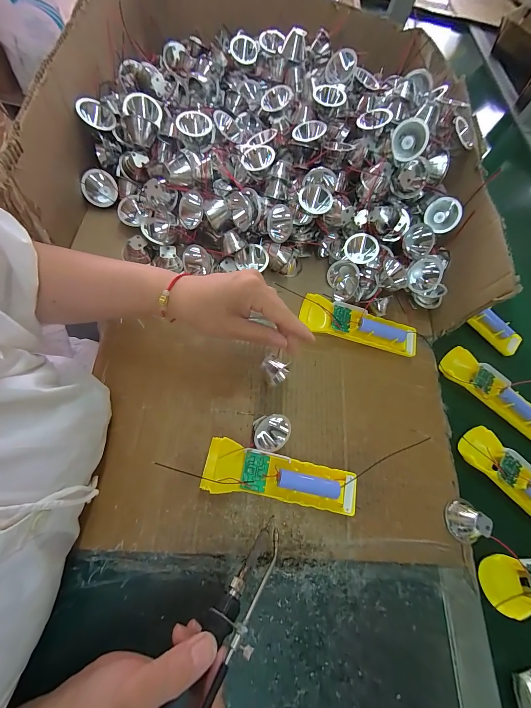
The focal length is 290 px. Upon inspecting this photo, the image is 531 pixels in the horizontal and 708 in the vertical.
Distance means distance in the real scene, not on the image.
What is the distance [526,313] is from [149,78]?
0.701 meters

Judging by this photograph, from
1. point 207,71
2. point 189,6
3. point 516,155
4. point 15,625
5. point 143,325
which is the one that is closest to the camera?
point 15,625

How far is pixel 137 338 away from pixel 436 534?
401mm

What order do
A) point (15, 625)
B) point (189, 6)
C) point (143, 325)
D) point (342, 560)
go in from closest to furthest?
point (15, 625) < point (342, 560) < point (143, 325) < point (189, 6)

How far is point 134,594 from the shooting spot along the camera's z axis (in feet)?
0.873

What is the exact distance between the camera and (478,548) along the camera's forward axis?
11.67 inches

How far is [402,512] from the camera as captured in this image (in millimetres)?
310

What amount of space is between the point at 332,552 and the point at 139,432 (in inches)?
9.27

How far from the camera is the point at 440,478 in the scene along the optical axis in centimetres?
32.5

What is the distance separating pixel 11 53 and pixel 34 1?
202 millimetres

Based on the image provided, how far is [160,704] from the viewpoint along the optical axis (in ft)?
0.574

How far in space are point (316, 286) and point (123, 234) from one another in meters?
0.275

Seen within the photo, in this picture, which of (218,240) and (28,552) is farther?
(218,240)

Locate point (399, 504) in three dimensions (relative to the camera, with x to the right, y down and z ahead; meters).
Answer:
(0.146, 0.164, 0.313)

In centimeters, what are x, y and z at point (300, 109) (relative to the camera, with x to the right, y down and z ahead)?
(4.6, -32.5, 38.1)

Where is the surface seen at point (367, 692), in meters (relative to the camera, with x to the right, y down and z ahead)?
(0.089, 0.294, 0.250)

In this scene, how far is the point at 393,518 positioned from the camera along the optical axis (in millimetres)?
307

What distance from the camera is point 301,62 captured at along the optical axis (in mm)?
390

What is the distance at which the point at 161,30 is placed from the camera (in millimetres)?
490

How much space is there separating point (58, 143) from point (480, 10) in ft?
4.030

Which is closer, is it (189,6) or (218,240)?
(218,240)

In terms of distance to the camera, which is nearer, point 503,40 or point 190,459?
point 190,459

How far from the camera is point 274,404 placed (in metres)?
0.344
